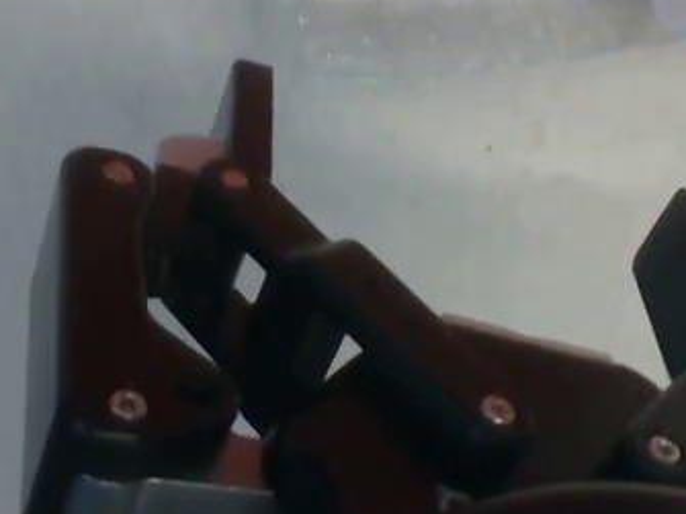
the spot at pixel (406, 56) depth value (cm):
39.6
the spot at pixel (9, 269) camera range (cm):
43.6
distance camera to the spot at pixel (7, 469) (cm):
49.2
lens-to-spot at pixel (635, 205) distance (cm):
43.3
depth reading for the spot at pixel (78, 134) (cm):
40.6
